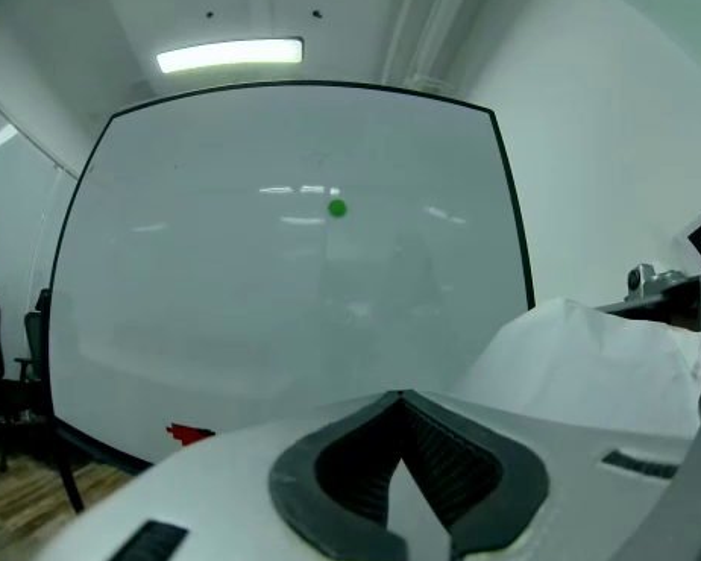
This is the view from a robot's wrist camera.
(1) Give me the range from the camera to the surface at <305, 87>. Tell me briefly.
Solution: 49.1 centimetres from the camera.
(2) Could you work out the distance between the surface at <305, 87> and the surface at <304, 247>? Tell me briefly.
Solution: approx 44.6 centimetres
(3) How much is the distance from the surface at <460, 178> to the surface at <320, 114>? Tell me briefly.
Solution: Roughly 35.4 centimetres.
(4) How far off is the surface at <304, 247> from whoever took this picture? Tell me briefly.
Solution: Somewhere near 40.3 centimetres.
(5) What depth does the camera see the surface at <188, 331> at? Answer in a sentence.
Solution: I'd say 37.5 centimetres.
